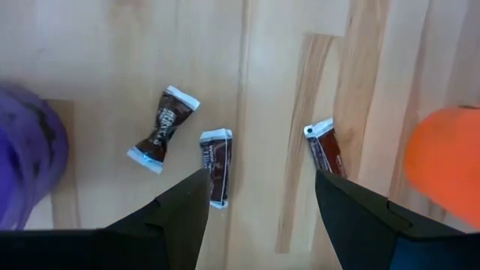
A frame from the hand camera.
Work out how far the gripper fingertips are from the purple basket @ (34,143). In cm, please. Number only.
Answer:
15.3
